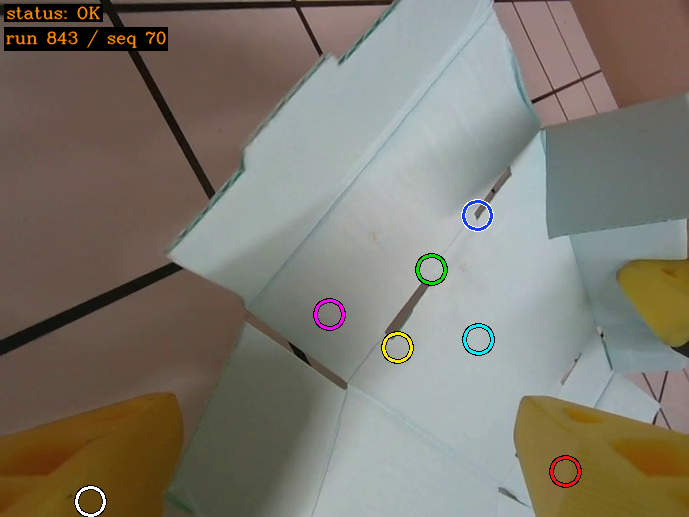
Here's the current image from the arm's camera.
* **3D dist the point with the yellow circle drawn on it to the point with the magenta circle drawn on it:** 1.2 inches
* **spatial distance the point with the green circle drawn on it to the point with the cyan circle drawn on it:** 1.8 inches
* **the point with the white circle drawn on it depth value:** 2.5 inches
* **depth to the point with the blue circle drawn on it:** 5.1 inches
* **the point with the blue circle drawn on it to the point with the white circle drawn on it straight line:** 4.5 inches
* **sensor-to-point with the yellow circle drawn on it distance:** 5.0 inches
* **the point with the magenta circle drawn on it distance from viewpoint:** 4.3 inches
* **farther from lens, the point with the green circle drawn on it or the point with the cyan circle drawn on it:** the point with the cyan circle drawn on it
